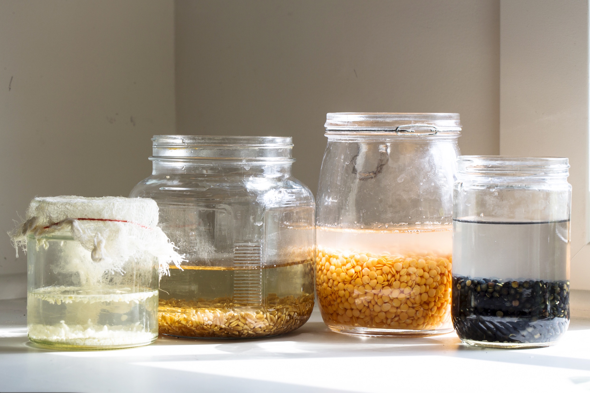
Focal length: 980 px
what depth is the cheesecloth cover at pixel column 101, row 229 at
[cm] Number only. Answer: 66.3
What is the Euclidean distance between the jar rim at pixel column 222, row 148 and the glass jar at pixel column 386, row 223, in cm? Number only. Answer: 13.3
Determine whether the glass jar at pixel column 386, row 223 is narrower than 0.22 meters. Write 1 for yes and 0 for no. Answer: 1
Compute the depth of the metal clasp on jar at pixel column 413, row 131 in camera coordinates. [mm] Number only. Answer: 727
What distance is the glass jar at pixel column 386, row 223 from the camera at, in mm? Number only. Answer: 722
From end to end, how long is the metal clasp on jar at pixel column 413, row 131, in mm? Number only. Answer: 32
